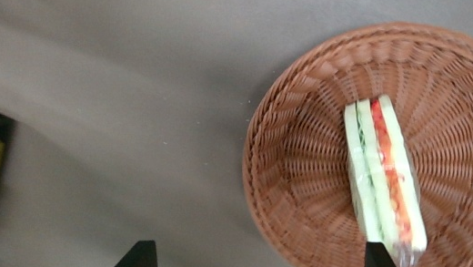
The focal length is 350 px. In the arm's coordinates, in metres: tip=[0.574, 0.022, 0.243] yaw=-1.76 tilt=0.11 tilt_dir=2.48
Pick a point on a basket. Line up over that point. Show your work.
Basket: at (296, 118)
Going straight down, the gripper lands at: (287, 126)
Gap right in the image ≈ 0.010 m
Gap up in the image ≈ 0.007 m
Image right, in the arm's axes = (cos(yaw), sin(yaw)) = (cos(-1.76), sin(-1.76)) = (-0.188, -0.982)
Image up, in the arm's axes = (-sin(yaw), cos(yaw)) = (0.982, -0.188)
Move = gap right × image right + gap up × image up = 0.010 × (-0.188, -0.982) + 0.007 × (0.982, -0.188) = (0.005, -0.011) m
Goal = tip + move = (0.574, 0.022) + (0.005, -0.011) = (0.579, 0.011) m
Length of the move = √(0.005² + (-0.011)²) = 0.012 m
Already lined up (within 0.02 m)? 0.012 < 0.02, so yes
